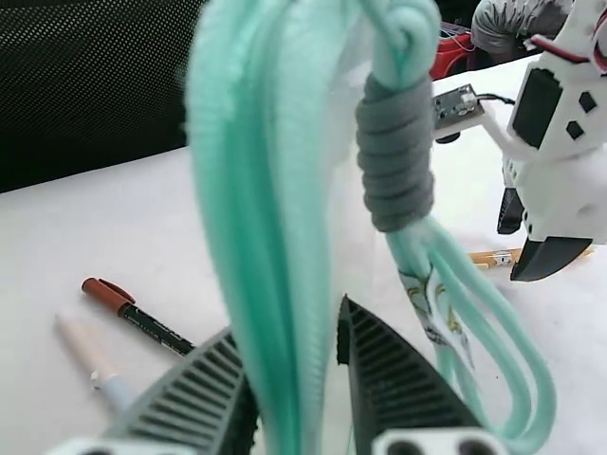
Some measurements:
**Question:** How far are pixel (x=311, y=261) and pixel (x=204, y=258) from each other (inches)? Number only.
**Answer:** 10.4

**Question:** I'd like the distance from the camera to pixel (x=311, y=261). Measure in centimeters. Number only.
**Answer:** 9.7

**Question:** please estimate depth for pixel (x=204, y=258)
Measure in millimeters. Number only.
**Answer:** 348

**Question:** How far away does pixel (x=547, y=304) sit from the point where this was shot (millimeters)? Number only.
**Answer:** 288

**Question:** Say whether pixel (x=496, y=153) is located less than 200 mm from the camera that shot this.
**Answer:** Nope.

